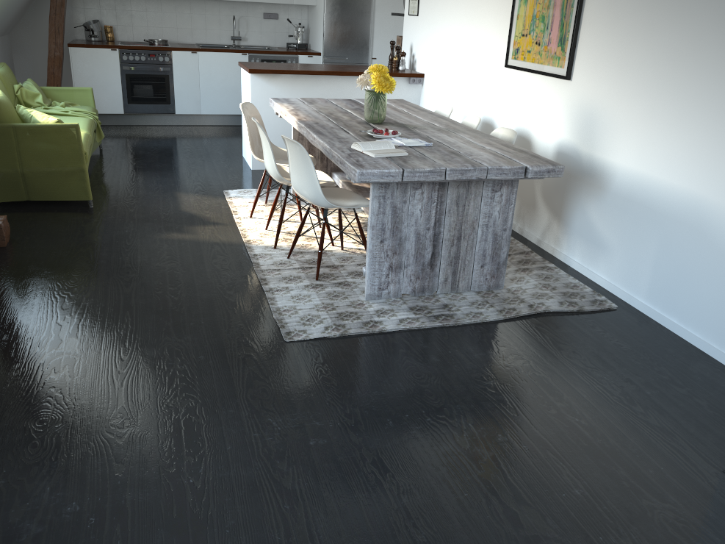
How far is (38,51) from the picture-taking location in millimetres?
7925

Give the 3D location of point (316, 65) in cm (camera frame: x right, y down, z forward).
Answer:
(-45, -206, 651)

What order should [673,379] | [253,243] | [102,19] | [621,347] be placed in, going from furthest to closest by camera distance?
[102,19]
[253,243]
[621,347]
[673,379]

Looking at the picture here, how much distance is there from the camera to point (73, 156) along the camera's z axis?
4700 mm

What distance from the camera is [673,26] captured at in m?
3.28

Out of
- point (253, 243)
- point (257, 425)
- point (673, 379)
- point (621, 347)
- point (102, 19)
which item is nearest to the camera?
point (257, 425)

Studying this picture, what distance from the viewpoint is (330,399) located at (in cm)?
265

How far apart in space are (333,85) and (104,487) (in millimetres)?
4706

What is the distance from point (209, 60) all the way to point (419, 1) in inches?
112

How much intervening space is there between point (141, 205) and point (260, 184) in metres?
0.97

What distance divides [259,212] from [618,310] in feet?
8.66

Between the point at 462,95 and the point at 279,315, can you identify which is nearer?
the point at 279,315

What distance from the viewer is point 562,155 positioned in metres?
4.24

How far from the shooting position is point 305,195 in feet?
12.1

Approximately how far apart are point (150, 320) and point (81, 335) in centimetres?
32

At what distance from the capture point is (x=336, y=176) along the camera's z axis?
5106 mm

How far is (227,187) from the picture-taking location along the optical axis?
5.54 m

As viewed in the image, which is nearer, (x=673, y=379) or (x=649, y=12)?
(x=673, y=379)

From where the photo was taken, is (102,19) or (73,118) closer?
(73,118)

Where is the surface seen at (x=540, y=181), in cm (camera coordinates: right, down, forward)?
(123, -63, 450)

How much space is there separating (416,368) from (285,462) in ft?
2.80

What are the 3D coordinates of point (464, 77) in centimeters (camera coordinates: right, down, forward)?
(86, -163, 548)

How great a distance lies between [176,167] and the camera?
608 centimetres
